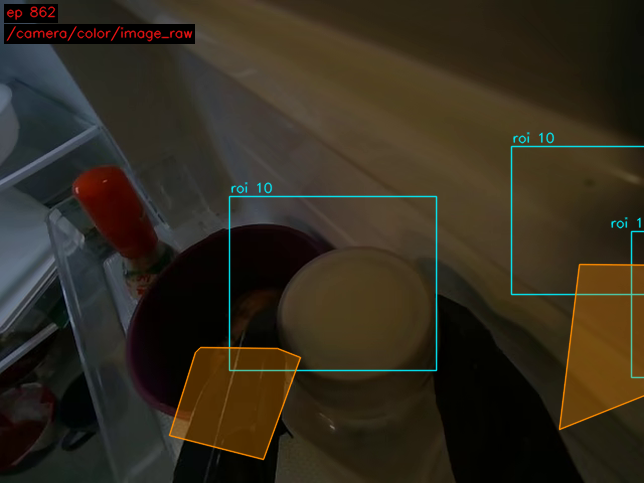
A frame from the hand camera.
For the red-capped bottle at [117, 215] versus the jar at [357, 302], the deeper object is the red-capped bottle.
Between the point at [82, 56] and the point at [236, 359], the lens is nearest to the point at [236, 359].
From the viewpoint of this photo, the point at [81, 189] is two hundred twenty-five millimetres away.
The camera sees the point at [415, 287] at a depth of eighty-nine millimetres.
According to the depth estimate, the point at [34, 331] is five hundred three millimetres from the camera.
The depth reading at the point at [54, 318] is five hundred six millimetres.
